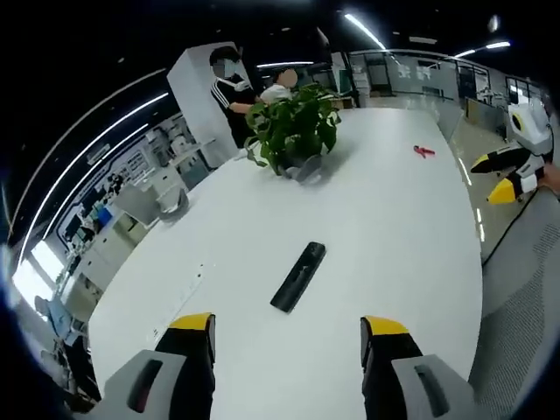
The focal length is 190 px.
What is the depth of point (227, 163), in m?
1.017
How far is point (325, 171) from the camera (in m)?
0.589
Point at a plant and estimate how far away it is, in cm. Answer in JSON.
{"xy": [292, 129], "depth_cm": 52.5}
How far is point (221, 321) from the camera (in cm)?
30.9
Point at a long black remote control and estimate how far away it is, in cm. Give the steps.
Position in the image: (302, 271)
Edge pixels: (290, 270), (309, 282)
Size in pixels = sqrt((309 - 290)^2 + (282 - 270)^2) = 22 px
Real size: about 4.2 cm
Depth = focal length * real size / size in pixels = 190 * 4.2 / 22 = 36.3 cm
